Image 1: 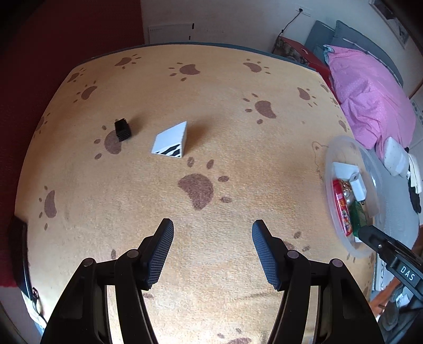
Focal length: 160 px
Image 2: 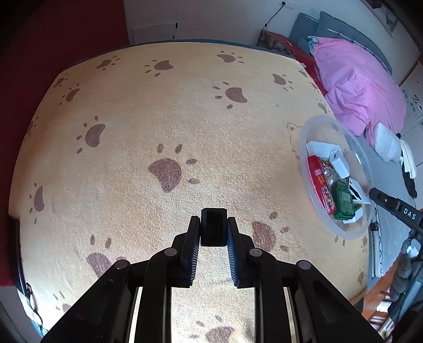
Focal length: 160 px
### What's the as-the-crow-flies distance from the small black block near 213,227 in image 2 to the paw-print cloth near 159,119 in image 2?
7.3 in.

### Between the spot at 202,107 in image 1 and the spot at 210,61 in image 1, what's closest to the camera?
The spot at 202,107 in image 1.

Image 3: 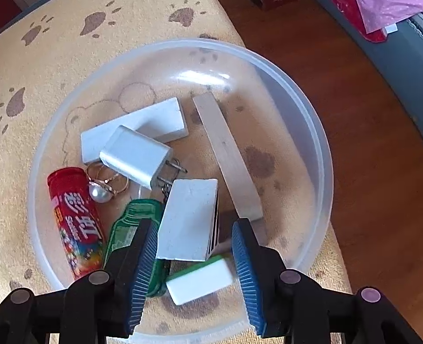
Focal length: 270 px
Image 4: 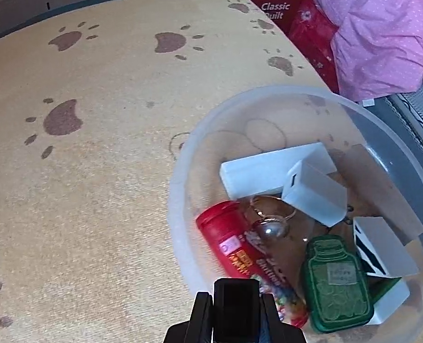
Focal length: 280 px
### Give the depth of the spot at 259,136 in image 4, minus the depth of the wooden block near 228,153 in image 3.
3.1 in.

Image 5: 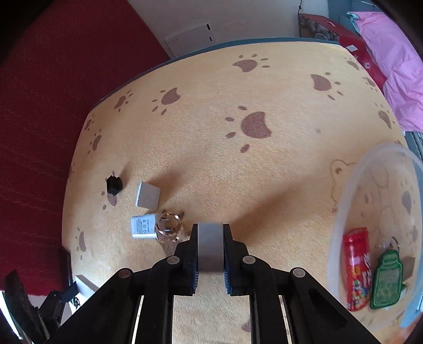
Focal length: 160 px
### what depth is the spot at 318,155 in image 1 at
9.5 in.

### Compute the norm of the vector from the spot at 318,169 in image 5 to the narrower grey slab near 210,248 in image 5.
5.8 in.

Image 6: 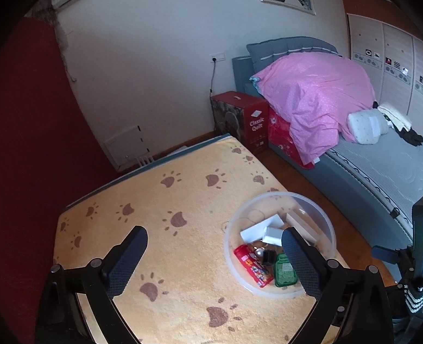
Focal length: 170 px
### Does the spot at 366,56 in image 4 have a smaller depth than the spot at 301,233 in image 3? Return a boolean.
False

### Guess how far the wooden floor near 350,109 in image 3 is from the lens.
36.7 in.

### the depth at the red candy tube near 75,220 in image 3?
7.0 in.

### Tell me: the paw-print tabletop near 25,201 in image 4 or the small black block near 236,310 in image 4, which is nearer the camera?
The small black block.

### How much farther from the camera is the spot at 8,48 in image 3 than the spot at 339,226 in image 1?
6.1 in.

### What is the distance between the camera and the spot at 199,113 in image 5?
8.8 in.

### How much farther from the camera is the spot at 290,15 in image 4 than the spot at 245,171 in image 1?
39.0 in.

